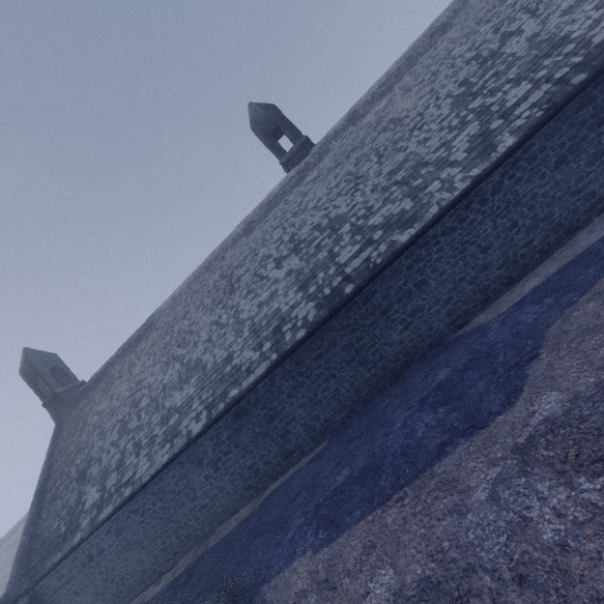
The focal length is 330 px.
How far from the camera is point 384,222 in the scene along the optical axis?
1019 centimetres

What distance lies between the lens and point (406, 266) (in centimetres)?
947

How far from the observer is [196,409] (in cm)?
1176

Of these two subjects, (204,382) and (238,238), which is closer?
(204,382)

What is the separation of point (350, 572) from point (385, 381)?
552 centimetres

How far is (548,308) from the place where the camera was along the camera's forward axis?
668cm

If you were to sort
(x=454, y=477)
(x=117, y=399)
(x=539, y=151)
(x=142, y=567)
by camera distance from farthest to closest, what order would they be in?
(x=117, y=399) > (x=142, y=567) > (x=539, y=151) > (x=454, y=477)

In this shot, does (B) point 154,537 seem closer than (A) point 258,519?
No

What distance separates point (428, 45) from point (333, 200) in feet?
27.9

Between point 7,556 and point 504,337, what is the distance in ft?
193

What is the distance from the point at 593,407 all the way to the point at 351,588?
13.2 ft

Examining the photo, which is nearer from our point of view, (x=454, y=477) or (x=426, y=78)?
(x=454, y=477)

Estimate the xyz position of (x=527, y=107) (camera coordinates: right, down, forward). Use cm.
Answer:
(616, -531, 877)

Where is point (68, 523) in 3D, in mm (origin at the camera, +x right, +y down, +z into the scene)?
(-9168, 8717, 13493)

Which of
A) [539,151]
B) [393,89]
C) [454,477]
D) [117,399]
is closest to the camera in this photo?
[454,477]

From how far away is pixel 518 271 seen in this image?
894cm

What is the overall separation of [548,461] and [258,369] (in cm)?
803

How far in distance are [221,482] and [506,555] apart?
32.4 feet

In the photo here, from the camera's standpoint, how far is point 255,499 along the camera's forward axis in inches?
433

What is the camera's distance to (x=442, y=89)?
11723 millimetres

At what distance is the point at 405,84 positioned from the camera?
45.0 ft

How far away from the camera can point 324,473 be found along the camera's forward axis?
8495mm

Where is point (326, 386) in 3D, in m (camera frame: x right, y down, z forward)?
(0.77, 2.62, 10.30)
